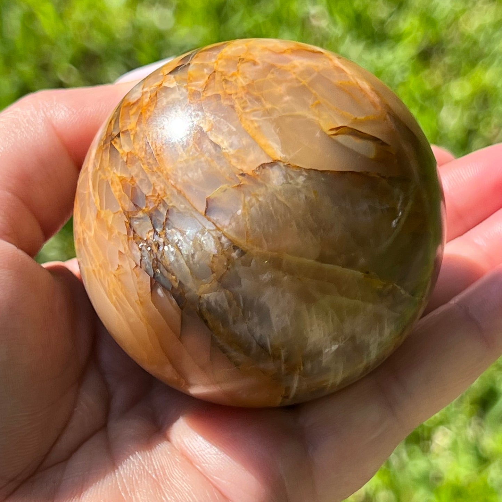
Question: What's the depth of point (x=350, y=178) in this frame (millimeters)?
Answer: 156 millimetres from the camera.

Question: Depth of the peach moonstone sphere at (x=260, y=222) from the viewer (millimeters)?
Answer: Depth: 154 millimetres.

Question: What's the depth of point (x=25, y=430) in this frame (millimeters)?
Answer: I'd say 179 millimetres.

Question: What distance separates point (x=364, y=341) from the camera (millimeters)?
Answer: Somewhere near 162 millimetres.

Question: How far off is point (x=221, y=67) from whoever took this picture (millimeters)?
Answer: Roughly 162 millimetres.

